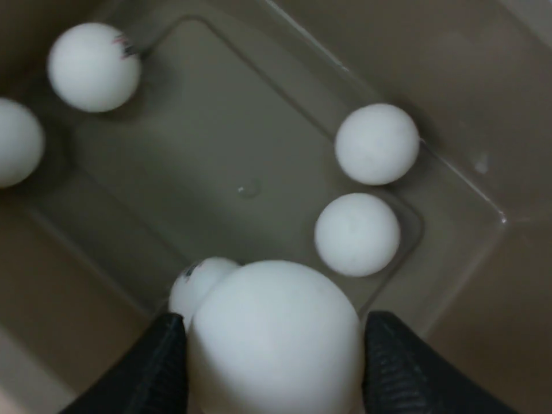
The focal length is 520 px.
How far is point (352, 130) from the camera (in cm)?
24.3
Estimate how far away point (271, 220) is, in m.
0.26
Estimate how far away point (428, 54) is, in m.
0.23
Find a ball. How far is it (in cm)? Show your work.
Pixel: (376, 141)
Opposite edges: (338, 163), (415, 125)
Apparent span = √((415 − 338)² + (163 − 125)²) = 86 px
Real span ≈ 3.9 cm
Depth = focal length × real span ÷ apparent span = 520 × 3.9 ÷ 86 = 23.6 cm
